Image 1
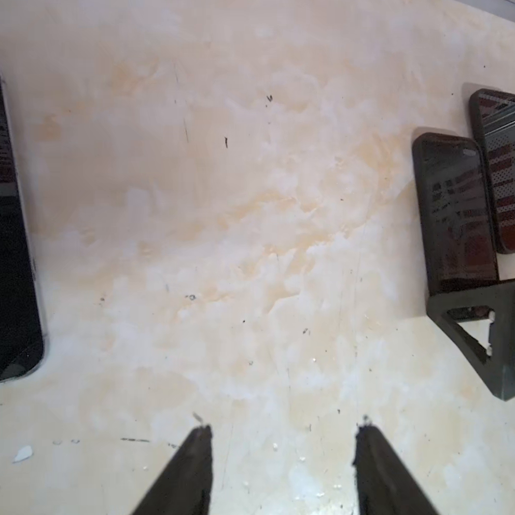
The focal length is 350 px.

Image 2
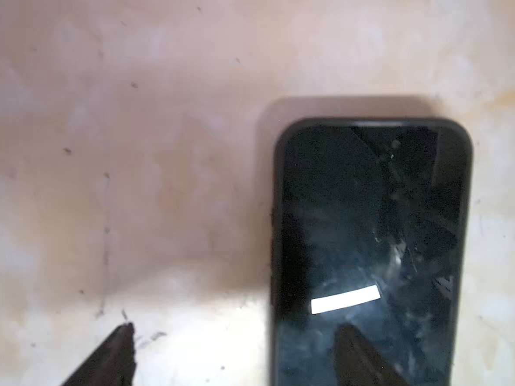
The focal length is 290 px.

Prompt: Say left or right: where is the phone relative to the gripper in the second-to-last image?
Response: right

